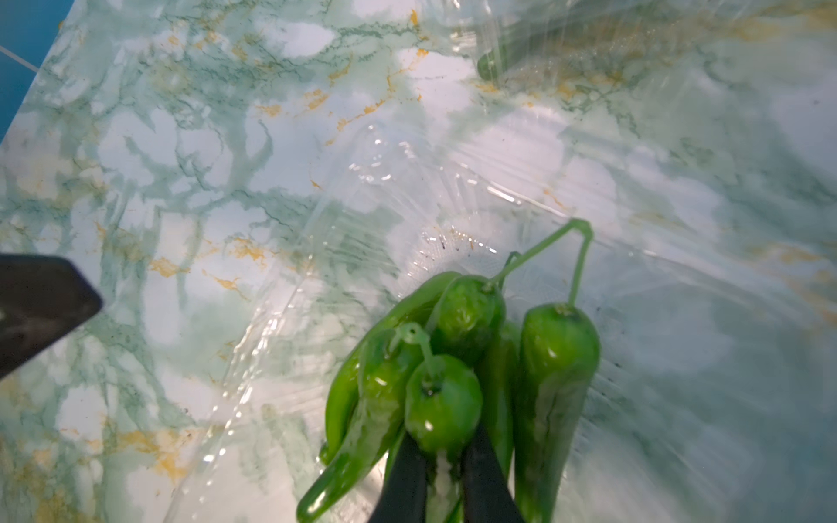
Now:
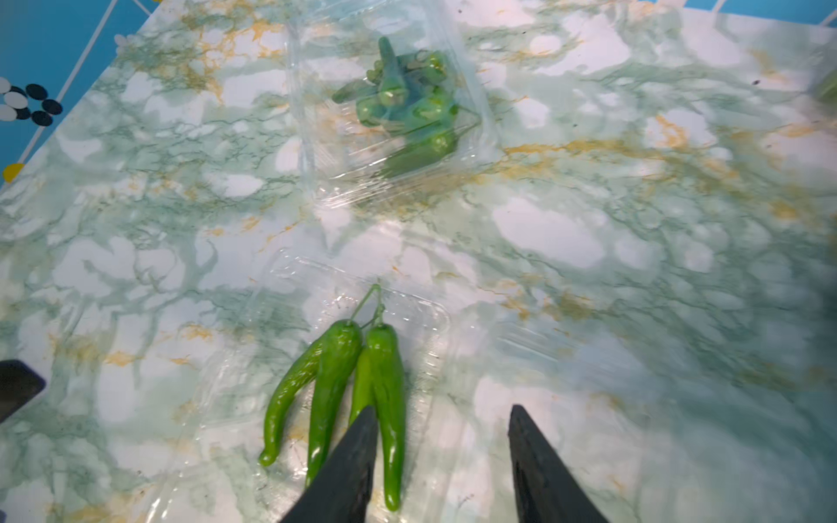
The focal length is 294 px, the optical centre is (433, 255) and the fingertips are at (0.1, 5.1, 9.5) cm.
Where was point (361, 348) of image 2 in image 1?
[496, 334]
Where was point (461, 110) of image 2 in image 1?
out of view
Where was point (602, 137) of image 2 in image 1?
out of view
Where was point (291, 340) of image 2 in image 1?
[369, 285]
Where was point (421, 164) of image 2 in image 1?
out of view
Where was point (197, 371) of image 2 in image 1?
[246, 301]
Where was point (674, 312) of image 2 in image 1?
out of view
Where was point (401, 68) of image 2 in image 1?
out of view
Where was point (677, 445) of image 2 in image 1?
out of view
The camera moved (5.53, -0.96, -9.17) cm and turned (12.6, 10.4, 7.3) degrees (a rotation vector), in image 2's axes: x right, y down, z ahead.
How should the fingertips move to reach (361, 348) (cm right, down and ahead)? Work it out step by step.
Same point in image 1: (496, 334)
Lens distortion: small
Without the rotation = (496, 334) rotated by (-12.6, -10.4, -7.3) degrees = (459, 400)
Parallax in x = 459 - 361 = 98 px
Pixels from centre = 459 - 433 = 26 px
Depth = (focal length * move right - pixels from centre * move ahead) / parallax = (294 * 5.53 - 26 * (-9.17)) / 98 = (1625.82 - (-238.42)) / 98 = 1864.24 / 98 = 19.0 cm
Right of the camera ~ -4.7 cm
Down from the camera ~ 5.6 cm
From the fingertips = (right, down, depth) - fingertips = (-4.7, 5.6, 19.0) - (0.1, 5.1, 9.5) = (-4.8, 0.5, 9.5) cm
Between the fingers? no
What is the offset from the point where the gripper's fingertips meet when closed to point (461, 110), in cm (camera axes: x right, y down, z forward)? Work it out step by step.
Same point in image 1: out of view, so can't triangulate
Depth by eye ~ 20.4 cm
Right of the camera ~ 1.9 cm
Down from the camera ~ -9.5 cm
From the fingertips = (right, down, depth) - fingertips = (1.9, -9.5, 20.4) - (0.1, 5.1, 9.5) = (1.8, -14.6, 10.9) cm
Between the fingers? no
